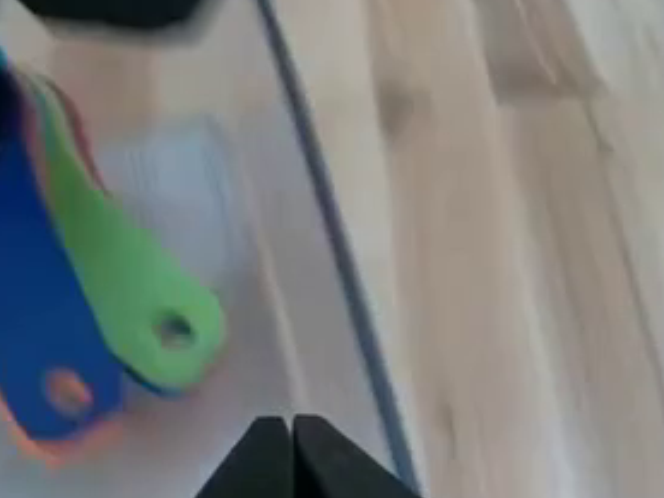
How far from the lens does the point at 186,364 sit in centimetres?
20.4

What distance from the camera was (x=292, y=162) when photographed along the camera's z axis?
300mm

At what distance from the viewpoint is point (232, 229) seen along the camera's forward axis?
0.286 m

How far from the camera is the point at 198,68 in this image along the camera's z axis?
12.68 inches

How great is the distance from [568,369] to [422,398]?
0.047 metres

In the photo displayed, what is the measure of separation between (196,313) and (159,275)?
0.014 m

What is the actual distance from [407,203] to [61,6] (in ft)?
0.537

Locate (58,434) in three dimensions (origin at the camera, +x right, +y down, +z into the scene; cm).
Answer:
(-6.9, 4.7, 18.8)

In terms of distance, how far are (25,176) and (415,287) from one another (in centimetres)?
13.5

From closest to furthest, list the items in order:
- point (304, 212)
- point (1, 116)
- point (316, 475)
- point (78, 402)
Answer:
1. point (316, 475)
2. point (78, 402)
3. point (1, 116)
4. point (304, 212)

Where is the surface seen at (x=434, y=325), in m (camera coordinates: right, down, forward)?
(0.033, 0.026, 0.268)

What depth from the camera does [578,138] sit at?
30.3 centimetres

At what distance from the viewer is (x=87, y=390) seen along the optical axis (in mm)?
190

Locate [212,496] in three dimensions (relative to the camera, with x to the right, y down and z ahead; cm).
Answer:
(-1.2, 2.5, 7.7)

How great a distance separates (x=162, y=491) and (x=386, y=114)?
0.534ft

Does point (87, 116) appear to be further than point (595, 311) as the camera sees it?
Yes

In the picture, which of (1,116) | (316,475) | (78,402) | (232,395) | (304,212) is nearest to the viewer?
(316,475)

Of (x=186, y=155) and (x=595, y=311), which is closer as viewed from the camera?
(x=595, y=311)

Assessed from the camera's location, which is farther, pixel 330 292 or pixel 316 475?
pixel 330 292

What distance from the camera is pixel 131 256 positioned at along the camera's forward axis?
206mm

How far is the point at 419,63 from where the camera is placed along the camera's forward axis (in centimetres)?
32.1

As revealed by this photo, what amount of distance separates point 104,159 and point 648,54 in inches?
8.25

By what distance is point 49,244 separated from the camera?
0.655 ft
